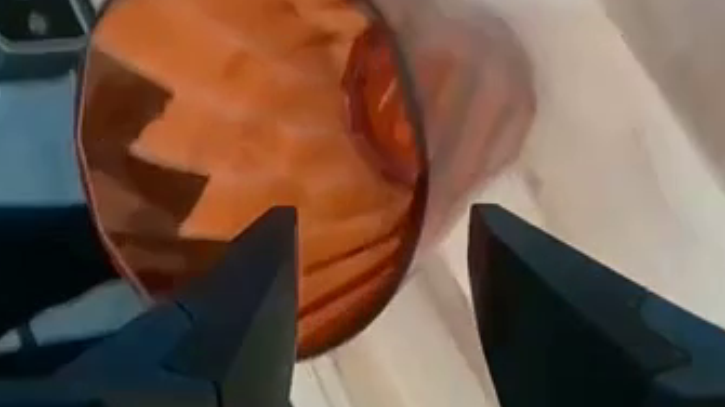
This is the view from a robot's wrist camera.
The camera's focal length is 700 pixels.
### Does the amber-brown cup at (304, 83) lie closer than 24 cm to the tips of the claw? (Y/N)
Y

